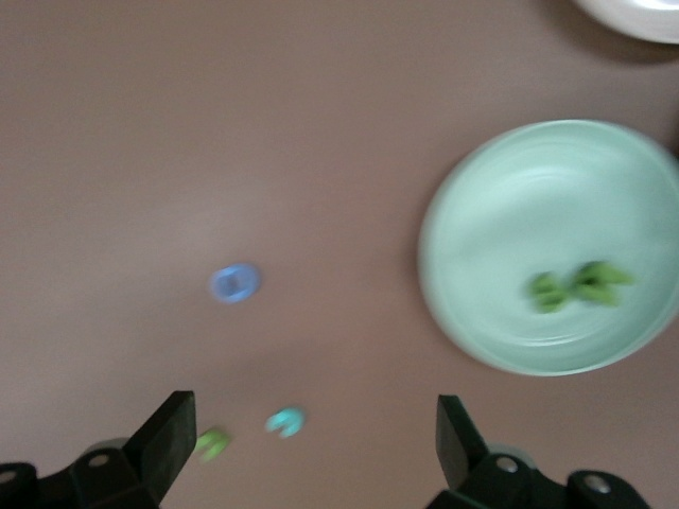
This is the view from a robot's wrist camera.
Identify which of the green letter @ 212,443 and the teal letter @ 283,423 is farther from the gripper's fingertips.
(a) the teal letter
(b) the green letter
b
Say whether the green plate @ 508,200 appears up or down from the green letter @ 212,443 in the image.
(a) up
(b) down
a
To put the green plate @ 508,200 where the teal letter @ 283,423 is, should it go right or left in the photo?
(a) right
(b) left
b
